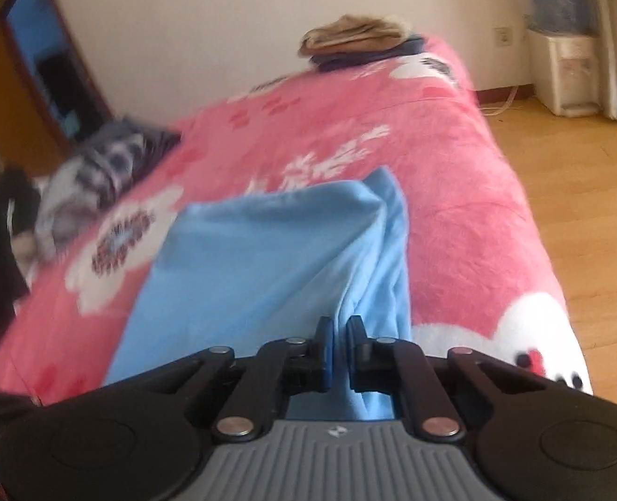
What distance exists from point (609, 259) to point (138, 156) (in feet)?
3.552

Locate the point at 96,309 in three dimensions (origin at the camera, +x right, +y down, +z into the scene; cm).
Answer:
(-25.4, 7.0, 35.9)

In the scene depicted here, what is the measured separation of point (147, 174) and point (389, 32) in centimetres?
55.9

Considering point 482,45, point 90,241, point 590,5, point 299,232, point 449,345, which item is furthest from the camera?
point 482,45

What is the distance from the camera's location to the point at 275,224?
26.2 centimetres

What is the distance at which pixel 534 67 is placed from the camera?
1170 mm

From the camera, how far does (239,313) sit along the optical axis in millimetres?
204

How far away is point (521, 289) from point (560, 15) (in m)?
1.405

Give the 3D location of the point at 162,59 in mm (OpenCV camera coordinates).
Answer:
(-822, -1034, 1589)

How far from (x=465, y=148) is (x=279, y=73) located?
1498 millimetres

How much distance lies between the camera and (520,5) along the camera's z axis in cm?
103.0

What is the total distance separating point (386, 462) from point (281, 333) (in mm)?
131

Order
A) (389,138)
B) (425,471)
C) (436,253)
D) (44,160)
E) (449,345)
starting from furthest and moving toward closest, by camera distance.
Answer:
(44,160) → (389,138) → (436,253) → (449,345) → (425,471)

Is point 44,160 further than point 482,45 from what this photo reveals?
Yes

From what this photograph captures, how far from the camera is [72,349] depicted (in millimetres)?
324

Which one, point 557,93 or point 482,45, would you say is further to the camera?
point 482,45

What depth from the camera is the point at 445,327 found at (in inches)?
6.85

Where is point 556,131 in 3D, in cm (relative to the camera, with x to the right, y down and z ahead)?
(94.5, -46.0, 104.2)

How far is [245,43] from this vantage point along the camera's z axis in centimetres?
146.7

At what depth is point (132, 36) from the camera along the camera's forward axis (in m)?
1.515

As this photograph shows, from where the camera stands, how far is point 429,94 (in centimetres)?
39.9

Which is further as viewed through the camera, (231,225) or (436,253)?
(231,225)

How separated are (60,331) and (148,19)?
180.4 centimetres
